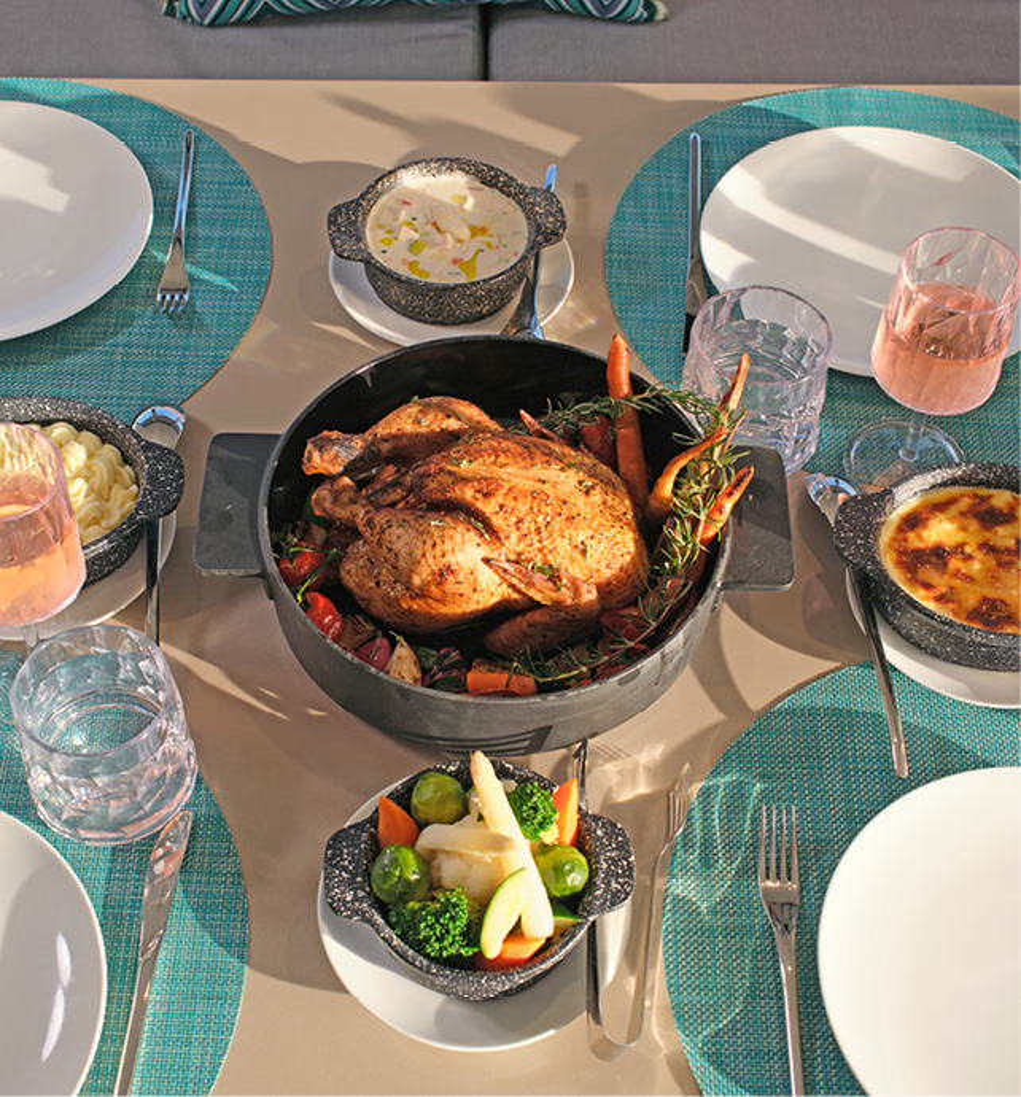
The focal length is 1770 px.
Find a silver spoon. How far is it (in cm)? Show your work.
Pixel: (865, 609)
Opposite edges: (821, 472), (907, 775)
Span in the image = sqrt((907 - 821)^2 + (775 - 472)^2) = 315 px
Actual span: about 22.0 cm
Distance from the camera = focal length * actual span / span in the image = 1770 * 22.0 / 315 = 123.6 cm
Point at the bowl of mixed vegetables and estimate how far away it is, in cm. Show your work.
Pixel: (479, 875)
Opposite edges: (323, 878), (632, 872)
Span in the image = sqrt((632 - 323)^2 + (878 - 872)^2) = 309 px
Actual span: about 16.9 cm
Distance from the camera = focal length * actual span / span in the image = 1770 * 16.9 / 309 = 96.8 cm
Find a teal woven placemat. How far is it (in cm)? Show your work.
Pixel: (832, 813)
Opposite edges: (692, 1067), (896, 673)
Span in the image = sqrt((896 - 692)^2 + (1067 - 673)^2) = 444 px
Actual span: about 27.3 cm
Distance from the camera = focal length * actual span / span in the image = 1770 * 27.3 / 444 = 108.8 cm
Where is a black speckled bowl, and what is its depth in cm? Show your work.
Pixel: (469, 981)
Opposite edges: (326, 892), (632, 889)
Span in the image = sqrt((632 - 326)^2 + (892 - 889)^2) = 306 px
Actual span: about 16.8 cm
Distance from the camera = focal length * actual span / span in the image = 1770 * 16.8 / 306 = 97.2 cm
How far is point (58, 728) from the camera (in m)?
1.10
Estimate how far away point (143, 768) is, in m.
1.04
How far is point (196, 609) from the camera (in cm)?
118.6
